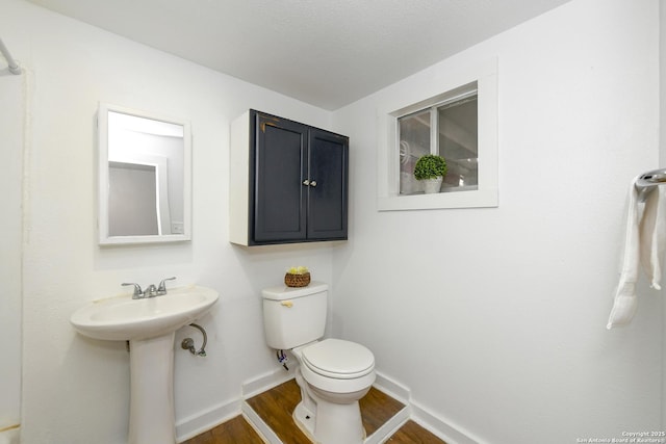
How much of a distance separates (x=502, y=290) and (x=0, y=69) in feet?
8.02

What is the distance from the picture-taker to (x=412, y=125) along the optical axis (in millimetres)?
1919

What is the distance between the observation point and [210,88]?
171 centimetres

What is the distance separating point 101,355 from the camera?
4.42 ft

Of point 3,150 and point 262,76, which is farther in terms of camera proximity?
point 262,76

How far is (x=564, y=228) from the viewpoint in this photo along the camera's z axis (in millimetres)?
1195

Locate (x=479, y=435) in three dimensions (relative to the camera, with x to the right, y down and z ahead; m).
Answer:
(0.78, 1.13, 1.44)

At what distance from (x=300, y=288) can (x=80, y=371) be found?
116cm

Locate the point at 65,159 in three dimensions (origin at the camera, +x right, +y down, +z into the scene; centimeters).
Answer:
(-125, -29, 127)

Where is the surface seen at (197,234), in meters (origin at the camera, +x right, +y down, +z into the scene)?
(-0.82, 0.08, 1.64)

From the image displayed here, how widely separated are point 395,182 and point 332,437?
5.13ft

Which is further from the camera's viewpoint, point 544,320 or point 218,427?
point 218,427

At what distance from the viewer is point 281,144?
5.49 feet

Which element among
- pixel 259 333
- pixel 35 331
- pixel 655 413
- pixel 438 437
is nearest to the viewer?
pixel 655 413

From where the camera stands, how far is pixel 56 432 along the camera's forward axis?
4.07 feet

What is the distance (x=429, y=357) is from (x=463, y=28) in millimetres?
1814

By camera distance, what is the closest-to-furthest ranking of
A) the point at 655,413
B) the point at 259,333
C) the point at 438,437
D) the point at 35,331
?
the point at 655,413 < the point at 35,331 < the point at 438,437 < the point at 259,333

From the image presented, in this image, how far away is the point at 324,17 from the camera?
128 centimetres

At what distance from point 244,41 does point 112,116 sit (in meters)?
0.77

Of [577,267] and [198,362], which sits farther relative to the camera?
[198,362]

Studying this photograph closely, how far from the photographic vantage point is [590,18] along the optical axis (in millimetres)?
1126

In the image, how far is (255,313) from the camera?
188cm

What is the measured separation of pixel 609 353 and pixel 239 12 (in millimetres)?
2152
